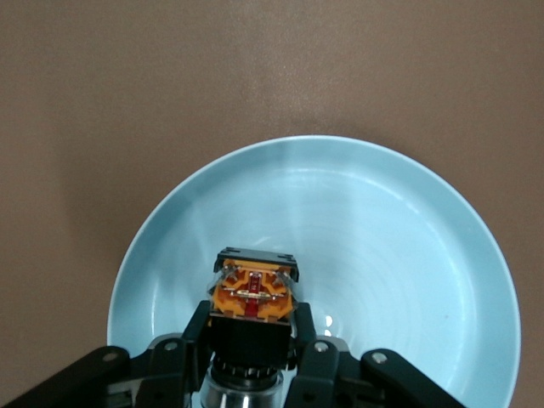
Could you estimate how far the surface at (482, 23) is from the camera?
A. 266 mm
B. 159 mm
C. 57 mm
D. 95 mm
B
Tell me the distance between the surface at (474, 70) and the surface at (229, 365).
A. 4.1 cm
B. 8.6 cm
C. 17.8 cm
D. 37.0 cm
C
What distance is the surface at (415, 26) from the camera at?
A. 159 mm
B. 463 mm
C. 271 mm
A
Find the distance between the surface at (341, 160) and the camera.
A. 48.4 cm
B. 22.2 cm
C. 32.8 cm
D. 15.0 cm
D
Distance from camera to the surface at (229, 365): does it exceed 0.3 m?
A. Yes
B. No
B
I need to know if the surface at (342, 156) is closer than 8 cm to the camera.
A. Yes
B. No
B
